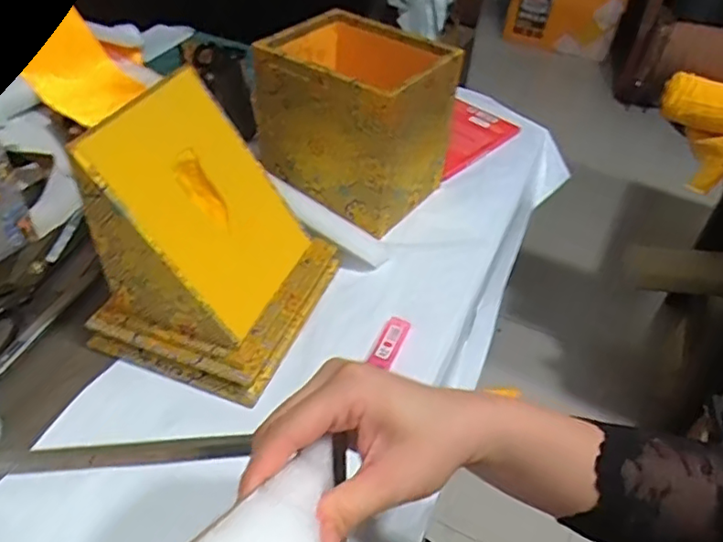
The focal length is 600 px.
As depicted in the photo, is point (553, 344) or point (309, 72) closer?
point (309, 72)

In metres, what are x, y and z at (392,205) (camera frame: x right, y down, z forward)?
(0.035, -0.073, 0.670)

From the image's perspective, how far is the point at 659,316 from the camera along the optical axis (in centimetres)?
147.8

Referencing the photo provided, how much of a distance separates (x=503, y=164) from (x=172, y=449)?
0.565 meters

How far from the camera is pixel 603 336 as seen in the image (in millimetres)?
1541

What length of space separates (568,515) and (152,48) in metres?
1.018

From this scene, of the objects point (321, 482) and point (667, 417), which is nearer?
point (321, 482)

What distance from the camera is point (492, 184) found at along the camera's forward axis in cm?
79.6

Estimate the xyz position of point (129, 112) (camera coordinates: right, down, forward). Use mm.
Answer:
(-186, -126, 484)

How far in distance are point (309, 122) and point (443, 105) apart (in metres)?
0.151

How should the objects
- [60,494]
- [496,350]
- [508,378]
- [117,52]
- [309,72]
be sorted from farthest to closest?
[496,350] > [508,378] > [117,52] > [309,72] > [60,494]

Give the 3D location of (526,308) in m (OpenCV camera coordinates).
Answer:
(0.462, 0.105, 1.673)

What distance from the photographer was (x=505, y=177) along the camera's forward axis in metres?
0.811

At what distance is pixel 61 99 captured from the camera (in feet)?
2.733

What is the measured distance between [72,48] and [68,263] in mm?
389

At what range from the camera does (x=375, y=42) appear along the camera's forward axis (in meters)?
0.694

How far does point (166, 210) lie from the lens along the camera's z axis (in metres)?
0.507

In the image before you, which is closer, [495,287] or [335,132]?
[335,132]

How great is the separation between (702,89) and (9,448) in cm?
95.9

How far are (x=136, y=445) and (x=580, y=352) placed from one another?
127.1 cm

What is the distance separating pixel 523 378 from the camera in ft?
4.563

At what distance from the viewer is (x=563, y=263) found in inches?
66.21

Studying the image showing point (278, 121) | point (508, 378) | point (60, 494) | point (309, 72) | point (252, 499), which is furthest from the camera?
point (508, 378)
